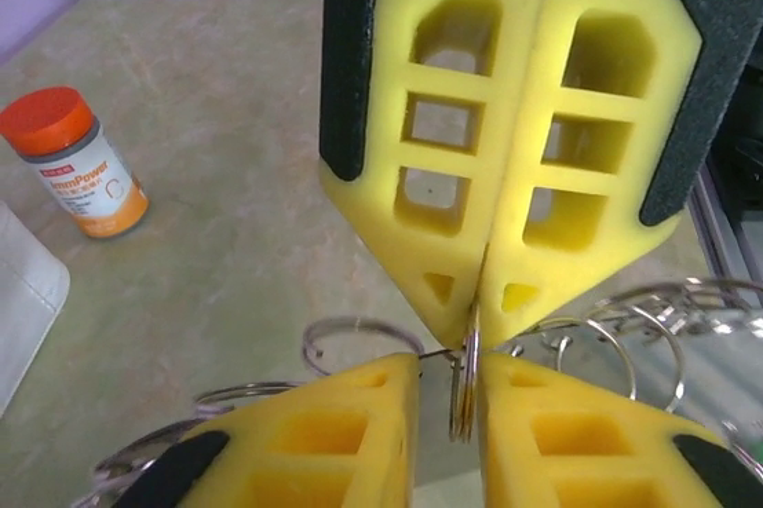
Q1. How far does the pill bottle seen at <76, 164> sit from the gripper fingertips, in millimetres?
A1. About 366 mm straight-line.

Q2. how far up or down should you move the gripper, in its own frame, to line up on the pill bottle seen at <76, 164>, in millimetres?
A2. It's 97 mm down.

